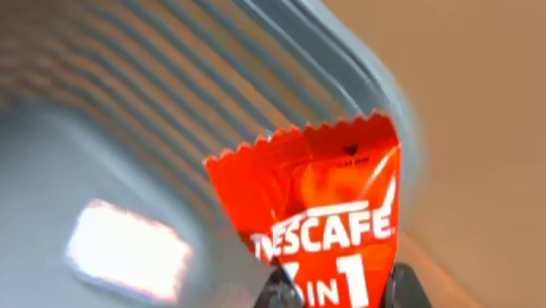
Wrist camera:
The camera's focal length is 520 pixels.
the surface at (188, 121) observed depth (metres): 0.452
lens-to-surface at (275, 62) distance (metres): 0.388
3D dist the surface at (26, 51) to the surface at (275, 62) (metres): 0.189
the surface at (26, 51) camera depth (metres): 0.418
